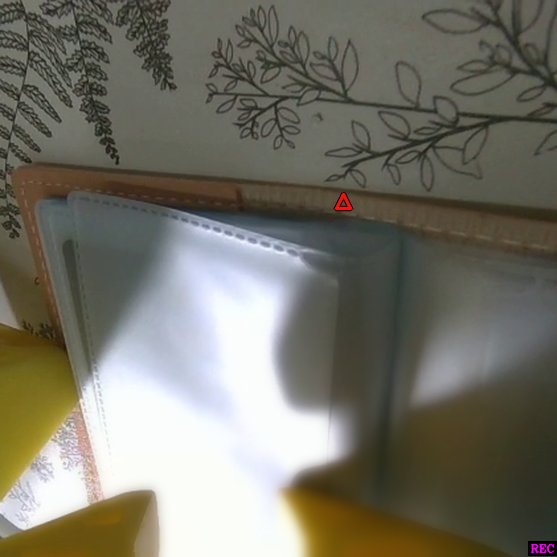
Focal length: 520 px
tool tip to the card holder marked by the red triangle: 5.8 centimeters
